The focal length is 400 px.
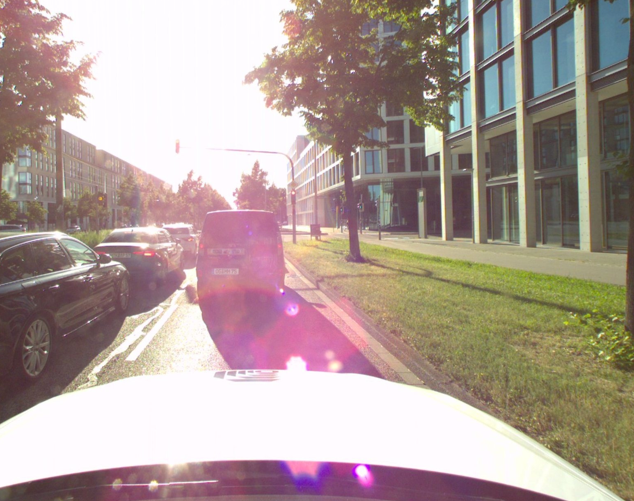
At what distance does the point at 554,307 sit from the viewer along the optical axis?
7.17 meters

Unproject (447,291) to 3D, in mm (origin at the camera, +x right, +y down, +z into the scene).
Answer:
(2382, 739, 8353)

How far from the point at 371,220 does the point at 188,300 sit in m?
49.5

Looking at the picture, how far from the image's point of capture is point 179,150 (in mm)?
21892

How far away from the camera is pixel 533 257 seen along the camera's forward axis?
17549mm

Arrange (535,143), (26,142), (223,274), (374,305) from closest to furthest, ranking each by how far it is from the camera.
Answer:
(374,305) → (223,274) → (26,142) → (535,143)

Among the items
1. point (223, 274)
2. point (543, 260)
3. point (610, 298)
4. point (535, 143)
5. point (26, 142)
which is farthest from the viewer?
point (535, 143)

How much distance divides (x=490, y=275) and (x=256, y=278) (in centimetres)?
644

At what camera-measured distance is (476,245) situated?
24.9 meters

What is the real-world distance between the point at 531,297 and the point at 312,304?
12.6ft

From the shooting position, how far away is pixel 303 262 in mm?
13274

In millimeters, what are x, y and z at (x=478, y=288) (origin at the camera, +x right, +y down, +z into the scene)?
(3109, 716, 8864)

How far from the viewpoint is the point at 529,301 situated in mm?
7626

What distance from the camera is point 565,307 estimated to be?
7202 millimetres

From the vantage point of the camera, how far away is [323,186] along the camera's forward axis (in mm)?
74116

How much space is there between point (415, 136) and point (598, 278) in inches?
1629

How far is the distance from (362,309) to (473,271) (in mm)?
6357

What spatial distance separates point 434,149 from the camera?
111 ft

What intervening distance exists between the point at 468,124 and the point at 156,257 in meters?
24.7

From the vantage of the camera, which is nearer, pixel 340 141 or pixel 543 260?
pixel 340 141

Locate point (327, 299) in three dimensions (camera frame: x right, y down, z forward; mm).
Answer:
(120, 933, 8115)

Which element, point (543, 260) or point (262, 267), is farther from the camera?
point (543, 260)

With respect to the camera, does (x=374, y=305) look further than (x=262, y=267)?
No
